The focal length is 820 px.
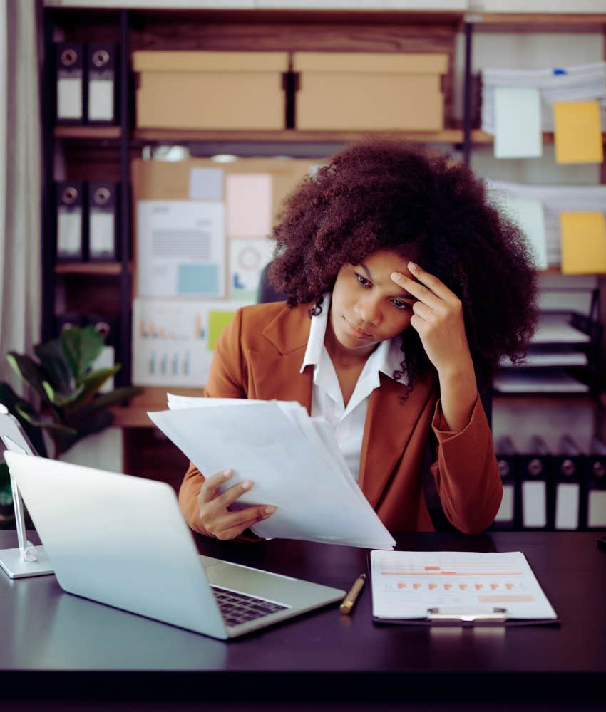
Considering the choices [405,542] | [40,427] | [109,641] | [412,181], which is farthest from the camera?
[40,427]

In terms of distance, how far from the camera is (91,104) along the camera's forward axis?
2527mm

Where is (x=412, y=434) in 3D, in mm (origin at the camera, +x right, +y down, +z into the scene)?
(177, 128, 1323)

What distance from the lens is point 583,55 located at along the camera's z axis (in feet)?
8.95

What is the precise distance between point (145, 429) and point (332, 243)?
169 cm

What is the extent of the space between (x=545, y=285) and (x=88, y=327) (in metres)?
1.50

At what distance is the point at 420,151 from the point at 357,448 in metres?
0.51

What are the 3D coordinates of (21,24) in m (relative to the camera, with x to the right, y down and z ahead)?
(-0.82, -0.96, 2.38)

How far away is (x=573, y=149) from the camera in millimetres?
2486

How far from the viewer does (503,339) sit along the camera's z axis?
1.35 metres

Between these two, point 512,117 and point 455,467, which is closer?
point 455,467

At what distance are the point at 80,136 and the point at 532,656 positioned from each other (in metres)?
2.23

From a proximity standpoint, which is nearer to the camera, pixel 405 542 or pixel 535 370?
pixel 405 542

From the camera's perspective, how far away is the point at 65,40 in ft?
8.92

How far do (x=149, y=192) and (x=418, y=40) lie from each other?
3.33 ft

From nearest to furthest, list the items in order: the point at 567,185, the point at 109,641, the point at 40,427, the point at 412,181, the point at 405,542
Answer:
the point at 109,641 < the point at 405,542 < the point at 412,181 < the point at 40,427 < the point at 567,185

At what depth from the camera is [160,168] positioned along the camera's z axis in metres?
2.64

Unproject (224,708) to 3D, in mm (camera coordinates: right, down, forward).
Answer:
(-65, 295, 685)

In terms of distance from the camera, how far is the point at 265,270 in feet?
5.24

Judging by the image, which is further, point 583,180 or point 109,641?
point 583,180

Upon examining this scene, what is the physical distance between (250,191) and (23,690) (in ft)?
6.89

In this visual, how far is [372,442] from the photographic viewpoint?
4.27ft

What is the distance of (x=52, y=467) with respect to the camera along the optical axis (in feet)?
2.57
